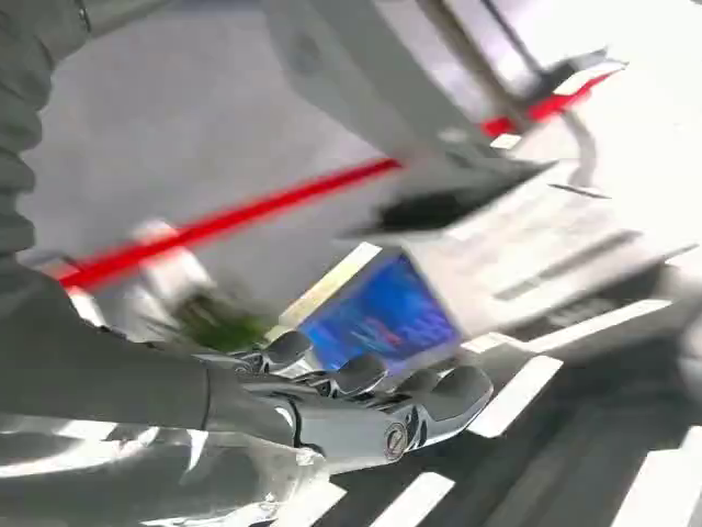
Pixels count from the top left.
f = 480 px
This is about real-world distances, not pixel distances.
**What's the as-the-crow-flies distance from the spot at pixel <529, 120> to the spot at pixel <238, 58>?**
About 1.14 metres

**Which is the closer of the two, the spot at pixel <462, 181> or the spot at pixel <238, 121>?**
The spot at pixel <462, 181>

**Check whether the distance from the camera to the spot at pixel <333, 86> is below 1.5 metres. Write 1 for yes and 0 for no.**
1

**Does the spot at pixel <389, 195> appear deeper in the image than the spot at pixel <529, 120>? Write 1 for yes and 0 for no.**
0

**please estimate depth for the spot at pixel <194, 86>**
About 1.81 metres

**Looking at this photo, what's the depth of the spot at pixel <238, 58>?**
About 1.84 metres

